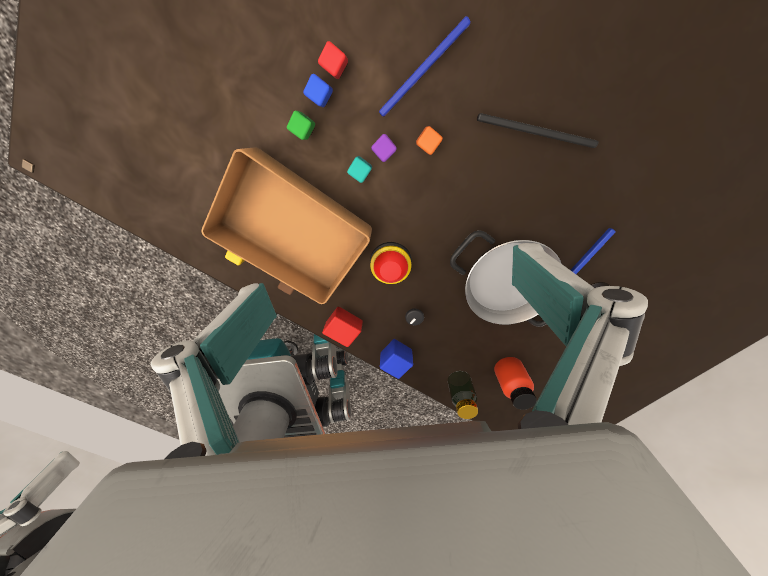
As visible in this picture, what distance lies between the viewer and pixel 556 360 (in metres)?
0.619

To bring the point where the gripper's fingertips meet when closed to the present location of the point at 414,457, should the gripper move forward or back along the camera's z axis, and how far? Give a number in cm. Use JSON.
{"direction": "back", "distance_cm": 12.5}

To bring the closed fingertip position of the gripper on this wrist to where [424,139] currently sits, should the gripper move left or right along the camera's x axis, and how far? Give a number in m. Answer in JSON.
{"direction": "right", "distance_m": 0.055}

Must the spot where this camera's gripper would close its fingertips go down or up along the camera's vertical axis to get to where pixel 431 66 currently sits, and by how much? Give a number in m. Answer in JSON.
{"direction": "up", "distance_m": 0.294}

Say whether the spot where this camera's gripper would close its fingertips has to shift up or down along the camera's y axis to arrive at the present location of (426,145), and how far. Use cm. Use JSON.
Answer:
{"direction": "up", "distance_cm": 19.7}

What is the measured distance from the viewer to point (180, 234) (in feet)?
1.677

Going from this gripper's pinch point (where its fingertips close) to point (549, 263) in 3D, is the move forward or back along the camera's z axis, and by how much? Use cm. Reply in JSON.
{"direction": "back", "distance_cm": 4.0}

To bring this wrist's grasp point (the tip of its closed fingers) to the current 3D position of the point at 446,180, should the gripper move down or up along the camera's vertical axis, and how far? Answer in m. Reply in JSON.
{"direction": "up", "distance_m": 0.166}

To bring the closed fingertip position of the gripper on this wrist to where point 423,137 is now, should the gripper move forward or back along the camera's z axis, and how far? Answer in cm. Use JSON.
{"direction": "forward", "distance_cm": 23.2}

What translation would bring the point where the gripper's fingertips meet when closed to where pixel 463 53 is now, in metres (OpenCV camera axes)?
(0.103, -0.305, 0.209)

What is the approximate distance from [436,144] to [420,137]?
0.024 m

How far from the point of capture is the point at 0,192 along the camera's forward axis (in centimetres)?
122.8

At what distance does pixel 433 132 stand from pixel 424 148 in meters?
0.023

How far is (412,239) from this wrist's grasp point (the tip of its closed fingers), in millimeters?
344

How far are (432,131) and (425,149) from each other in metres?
0.024

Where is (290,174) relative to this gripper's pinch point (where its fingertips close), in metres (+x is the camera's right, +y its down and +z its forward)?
(-0.142, -0.167, 0.263)

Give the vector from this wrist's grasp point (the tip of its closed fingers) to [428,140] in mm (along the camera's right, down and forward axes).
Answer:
(61, -203, 233)

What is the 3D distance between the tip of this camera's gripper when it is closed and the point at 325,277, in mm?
384

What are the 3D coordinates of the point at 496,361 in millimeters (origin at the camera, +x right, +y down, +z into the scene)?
(242, 158, 625)

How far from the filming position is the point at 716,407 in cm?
139.1
